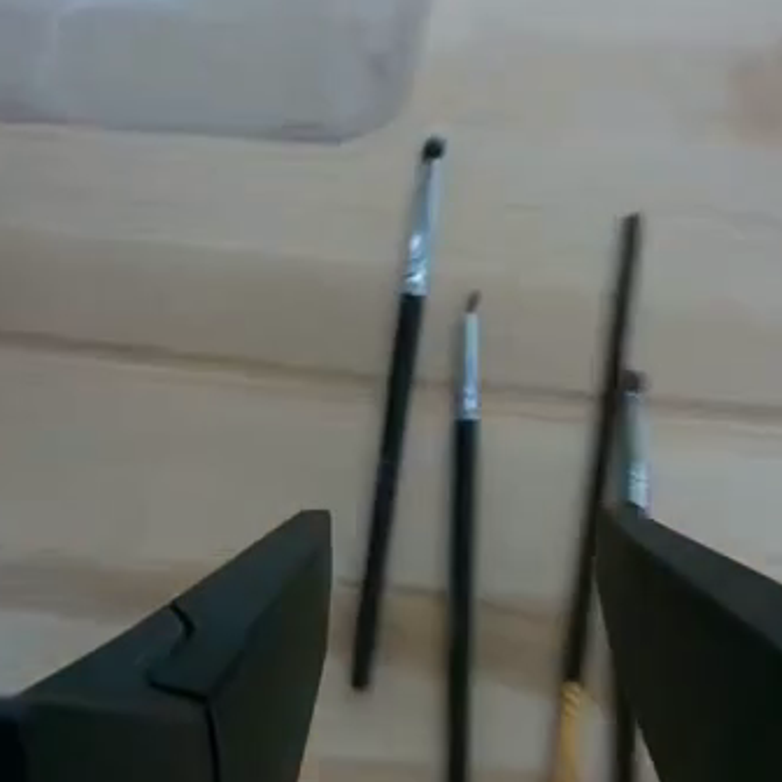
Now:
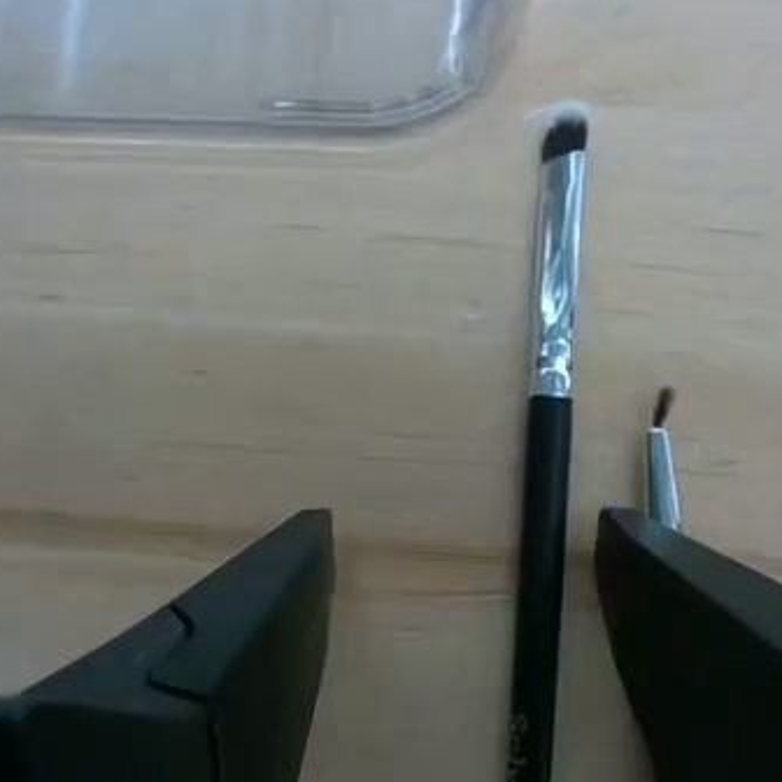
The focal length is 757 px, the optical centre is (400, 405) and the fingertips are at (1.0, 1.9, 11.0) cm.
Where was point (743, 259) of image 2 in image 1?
[528, 223]
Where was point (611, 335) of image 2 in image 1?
[449, 260]
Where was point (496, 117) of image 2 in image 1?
[396, 135]
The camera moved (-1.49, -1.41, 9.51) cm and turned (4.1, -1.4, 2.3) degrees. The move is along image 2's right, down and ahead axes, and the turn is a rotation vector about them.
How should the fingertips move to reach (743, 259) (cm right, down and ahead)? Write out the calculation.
Same point in image 1: (528, 223)
Lens distortion: small
Corrected for the turn = (528, 223) rotated by (-4.1, 1.4, -2.3) degrees = (539, 273)
Parallax in x = 539 − 743 = -204 px
Pixels from centre = 539 − 400 = 139 px
Depth = (focal length × move right − pixels from centre × move ahead) / parallax = (757 × (-1.49) − 139 × 9.51) / (-204) = (-1127.93 − 1321.89) / (-204) = -2449.82 / (-204) = 12.0 cm
Right of the camera = (x − centre x) × depth / focal length = (743 − 400) × 12.0 / 757 = 5.4 cm
Down from the camera = (y − centre y) × depth / focal length = (259 − 405) × 12.0 / 757 = -2.3 cm
Offset = (right, down, depth) − fingertips = (5.4, -2.3, 12.0) − (1.0, 1.9, 11.0) = (4.4, -4.2, 1.0) cm
Is that point where the fingertips would close? no
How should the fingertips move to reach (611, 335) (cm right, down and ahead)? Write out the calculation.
Same point in image 1: (449, 260)
Lens distortion: small
Corrected for the turn = (449, 260) rotated by (-4.1, 1.4, -2.3) degrees = (462, 313)
Parallax in x = 462 − 611 = -149 px
Pixels from centre = 462 − 400 = 62 px
Depth = (focal length × move right − pixels from centre × move ahead) / parallax = (757 × (-1.49) − 62 × 9.51) / (-149) = (-1127.93 − 589.62) / (-149) = -1717.55 / (-149) = 11.5 cm
Right of the camera = (x − centre x) × depth / focal length = (611 − 400) × 11.5 / 757 = 3.2 cm
Down from the camera = (y − centre y) × depth / focal length = (335 − 405) × 11.5 / 757 = -1.1 cm
Offset = (right, down, depth) − fingertips = (3.2, -1.1, 11.5) − (1.0, 1.9, 11.0) = (2.2, -3.0, 0.5) cm
Is that point where the fingertips would close? no
